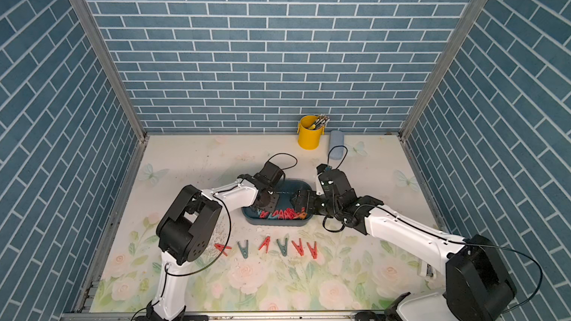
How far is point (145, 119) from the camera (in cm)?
121.4
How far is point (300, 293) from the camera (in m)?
0.82
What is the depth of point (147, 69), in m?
1.02
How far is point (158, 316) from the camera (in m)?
0.64
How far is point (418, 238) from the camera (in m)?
0.51
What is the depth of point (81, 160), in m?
0.86
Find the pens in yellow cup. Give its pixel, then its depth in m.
(320, 122), 1.054 m
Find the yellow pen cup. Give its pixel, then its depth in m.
(309, 137), 1.148 m
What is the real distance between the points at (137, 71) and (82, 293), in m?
0.77
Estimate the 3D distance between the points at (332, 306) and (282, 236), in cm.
25.0
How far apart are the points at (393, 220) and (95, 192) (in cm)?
91.1
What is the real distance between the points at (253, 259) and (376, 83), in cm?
79.7
